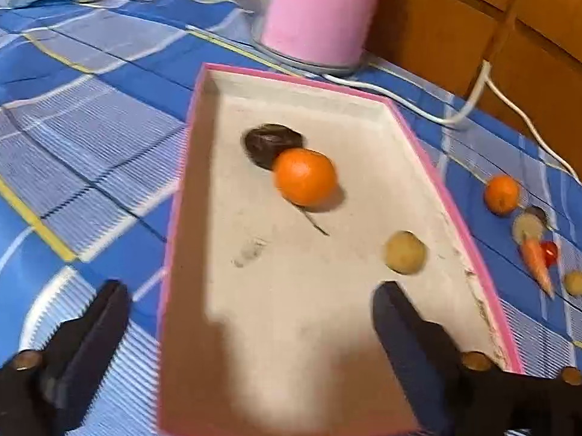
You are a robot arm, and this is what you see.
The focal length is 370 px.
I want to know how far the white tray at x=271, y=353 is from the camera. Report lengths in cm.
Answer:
Somewhere near 16.3 cm.
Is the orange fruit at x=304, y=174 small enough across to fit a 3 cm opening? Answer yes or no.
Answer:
No
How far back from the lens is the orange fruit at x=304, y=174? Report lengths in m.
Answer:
Close to 0.223 m.
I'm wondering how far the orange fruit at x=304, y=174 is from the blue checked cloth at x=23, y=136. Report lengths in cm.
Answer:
It comes to 20.9 cm.
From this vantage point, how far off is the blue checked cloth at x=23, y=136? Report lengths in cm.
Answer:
That's 24.3 cm.
